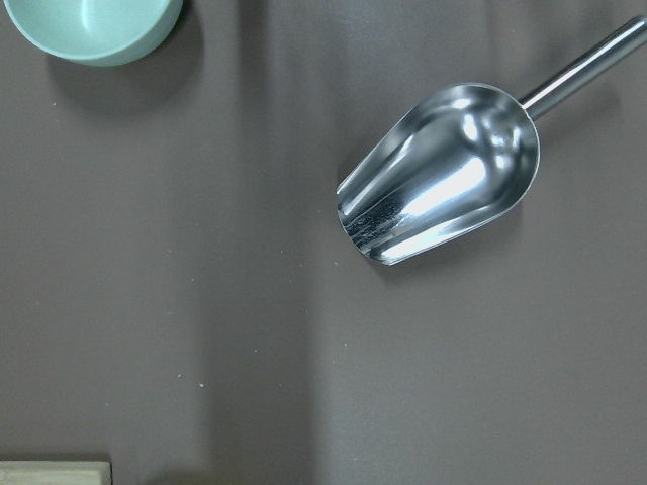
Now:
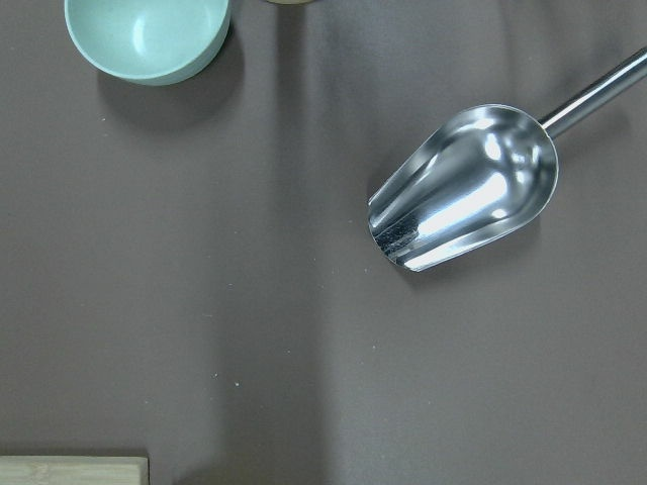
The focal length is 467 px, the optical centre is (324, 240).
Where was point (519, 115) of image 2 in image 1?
[498, 95]
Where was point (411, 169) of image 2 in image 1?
[384, 152]
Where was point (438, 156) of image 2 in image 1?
[413, 137]
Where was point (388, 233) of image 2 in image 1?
[360, 224]
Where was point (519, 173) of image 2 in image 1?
[498, 157]
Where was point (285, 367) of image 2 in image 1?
[252, 366]
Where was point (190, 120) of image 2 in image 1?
[146, 103]
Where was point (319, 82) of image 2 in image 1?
[285, 59]
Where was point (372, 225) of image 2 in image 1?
[343, 214]
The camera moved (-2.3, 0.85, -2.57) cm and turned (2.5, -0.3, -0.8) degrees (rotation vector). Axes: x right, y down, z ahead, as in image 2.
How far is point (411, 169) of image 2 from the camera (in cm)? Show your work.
Same point in image 1: (384, 152)
Lens distortion: small
With the camera's turn undone = (384, 152) rotated by (-2.5, 0.3, 0.8) degrees = (387, 174)
Shift in x = 387 - 411 = -24 px
Pixels from centre = 387 - 324 = 63 px
Depth = (focal length * move right - pixels from centre * move ahead) / shift = (467 * (-2.3) - 63 * (-2.57)) / (-24) = (-1074.1 - (-161.91)) / (-24) = -912.19 / (-24) = 38.0 cm
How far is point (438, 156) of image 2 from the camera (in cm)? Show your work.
Same point in image 1: (413, 137)
Lens distortion: small
With the camera's turn undone = (413, 137) rotated by (-2.5, 0.3, 0.8) degrees = (416, 159)
Shift in x = 416 - 438 = -22 px
Pixels from centre = 416 - 324 = 92 px
Depth = (focal length * move right - pixels from centre * move ahead) / shift = (467 * (-2.3) - 92 * (-2.57)) / (-22) = (-1074.1 - (-236.44)) / (-22) = -837.66 / (-22) = 38.1 cm
